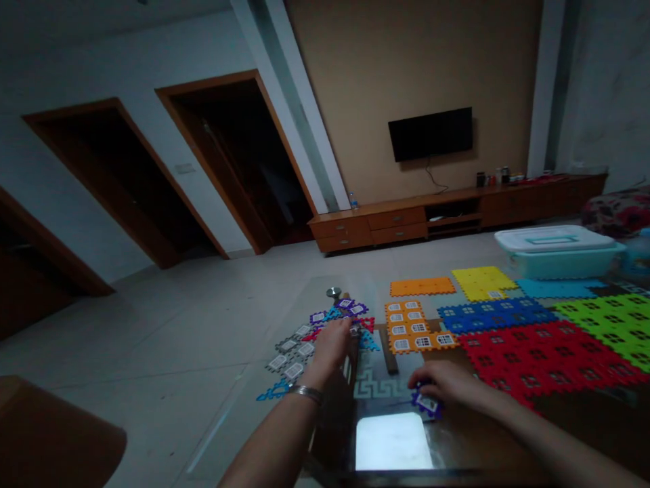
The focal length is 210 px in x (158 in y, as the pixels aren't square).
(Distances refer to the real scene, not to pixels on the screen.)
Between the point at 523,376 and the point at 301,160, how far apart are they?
2.20 m

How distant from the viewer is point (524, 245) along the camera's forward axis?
521 mm

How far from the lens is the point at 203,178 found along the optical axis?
238.8 centimetres

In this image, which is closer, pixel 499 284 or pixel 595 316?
pixel 595 316

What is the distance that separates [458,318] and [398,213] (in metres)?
1.46

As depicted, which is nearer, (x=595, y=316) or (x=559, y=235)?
(x=595, y=316)

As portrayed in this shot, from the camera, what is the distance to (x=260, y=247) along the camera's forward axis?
3.09 m

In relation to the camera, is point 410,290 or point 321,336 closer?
point 321,336

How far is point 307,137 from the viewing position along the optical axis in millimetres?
1882

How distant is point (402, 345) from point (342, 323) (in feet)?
0.49

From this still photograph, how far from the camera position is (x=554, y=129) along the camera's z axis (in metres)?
1.49

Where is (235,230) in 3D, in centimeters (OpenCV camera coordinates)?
(-102.1, -22.0, 282.8)

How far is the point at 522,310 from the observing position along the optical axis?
436 mm

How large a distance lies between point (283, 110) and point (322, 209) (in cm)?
108.3

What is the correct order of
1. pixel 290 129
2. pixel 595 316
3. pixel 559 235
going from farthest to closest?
pixel 290 129, pixel 559 235, pixel 595 316

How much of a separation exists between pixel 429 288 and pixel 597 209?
1.17 meters

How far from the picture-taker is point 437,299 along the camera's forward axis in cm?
56.8

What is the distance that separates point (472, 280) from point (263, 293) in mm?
1725

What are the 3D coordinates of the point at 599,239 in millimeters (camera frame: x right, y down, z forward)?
(736, -15, 436)

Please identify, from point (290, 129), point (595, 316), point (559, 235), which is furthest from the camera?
point (290, 129)

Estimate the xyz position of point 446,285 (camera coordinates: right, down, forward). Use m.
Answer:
(0.381, 0.174, 0.619)

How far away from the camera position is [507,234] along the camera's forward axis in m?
0.60

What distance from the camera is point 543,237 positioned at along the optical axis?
523 mm
